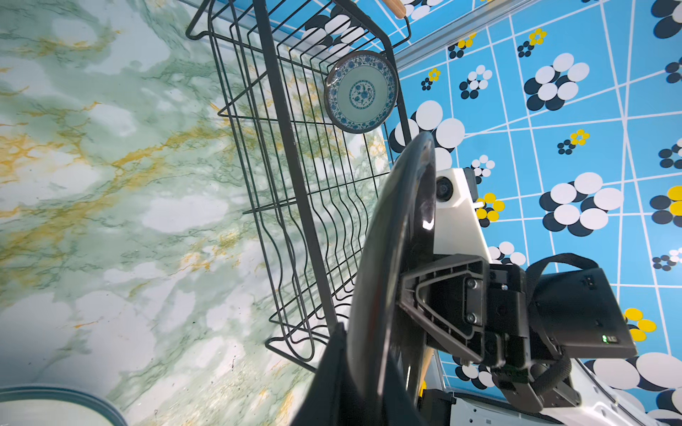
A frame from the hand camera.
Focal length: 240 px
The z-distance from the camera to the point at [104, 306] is 21 cm.
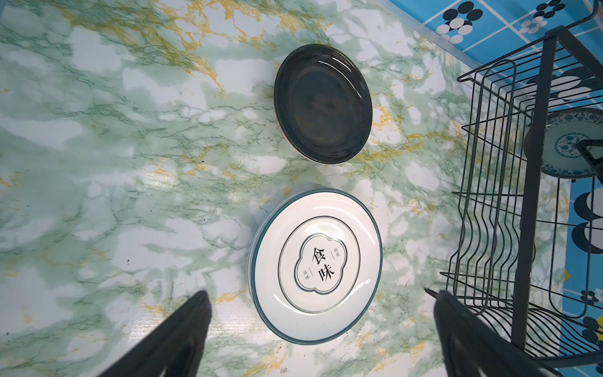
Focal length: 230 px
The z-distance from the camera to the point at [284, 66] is 27 cm.
